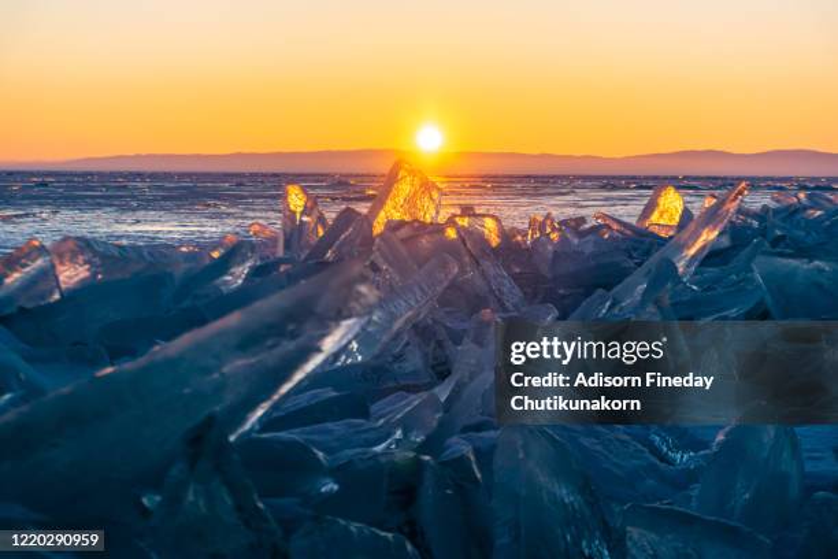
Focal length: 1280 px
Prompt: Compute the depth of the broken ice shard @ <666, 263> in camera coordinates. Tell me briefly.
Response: 405 cm, roughly.

